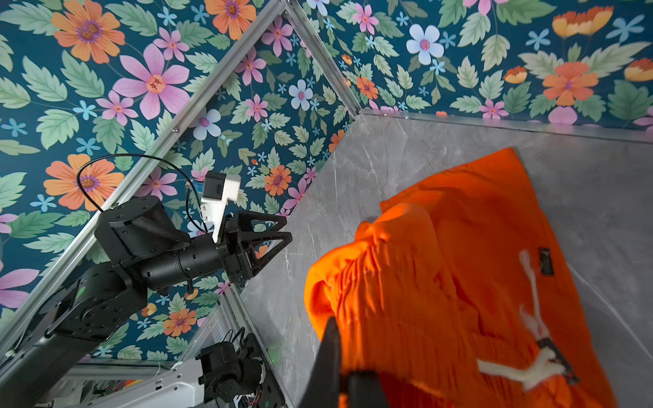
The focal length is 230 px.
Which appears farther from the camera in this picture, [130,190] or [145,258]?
[130,190]

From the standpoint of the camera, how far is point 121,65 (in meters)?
0.48

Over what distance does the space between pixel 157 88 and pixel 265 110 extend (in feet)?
0.84

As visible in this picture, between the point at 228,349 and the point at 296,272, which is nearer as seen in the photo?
the point at 228,349

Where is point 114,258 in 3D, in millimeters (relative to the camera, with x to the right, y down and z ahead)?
(-281, 71, 279)

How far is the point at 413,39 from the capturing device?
0.51 meters

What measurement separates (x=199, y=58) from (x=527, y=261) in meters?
0.78

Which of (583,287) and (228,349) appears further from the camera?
(228,349)

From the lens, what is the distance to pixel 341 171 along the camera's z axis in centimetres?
73.2

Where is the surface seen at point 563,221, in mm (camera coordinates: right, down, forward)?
(360, 38, 370)

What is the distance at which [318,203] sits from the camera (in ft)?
2.37

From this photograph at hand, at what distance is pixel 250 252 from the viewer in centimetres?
33.3

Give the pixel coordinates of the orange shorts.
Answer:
[459,282]

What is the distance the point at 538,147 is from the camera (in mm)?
444

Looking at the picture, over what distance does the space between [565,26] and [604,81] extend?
0.359 ft

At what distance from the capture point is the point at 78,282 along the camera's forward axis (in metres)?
0.29

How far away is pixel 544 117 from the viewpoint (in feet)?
1.53

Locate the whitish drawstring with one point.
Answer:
(530, 371)

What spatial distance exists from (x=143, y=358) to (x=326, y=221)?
0.66 meters
